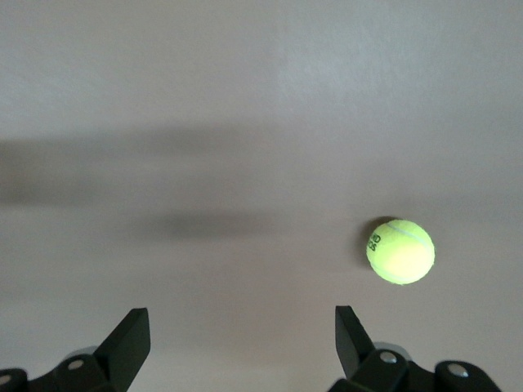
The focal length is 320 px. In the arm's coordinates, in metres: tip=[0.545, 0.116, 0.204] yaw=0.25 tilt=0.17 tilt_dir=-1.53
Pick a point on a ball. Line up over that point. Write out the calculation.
Ball: at (401, 251)
Where the gripper would land: (257, 200)
Offset right in the image ~ 0.148 m
Offset up in the image ~ -0.041 m
Image right, in the arm's axes = (cos(yaw), sin(yaw)) = (cos(0.25), sin(0.25)) = (0.969, 0.247)
Image up, in the arm's axes = (-sin(yaw), cos(yaw)) = (-0.247, 0.969)
Move = offset right * image right + offset up * image up = 0.148 * (0.969, 0.247) + (-0.041) * (-0.247, 0.969) = (0.154, -0.003) m
Goal = tip + move = (0.545, 0.116) + (0.154, -0.003) = (0.699, 0.113) m
Length of the move = sqrt(0.154**2 + (-0.003)**2) = 0.154 m
Lined up before moving (within 0.02 m)? 0.154 >= 0.02, so no
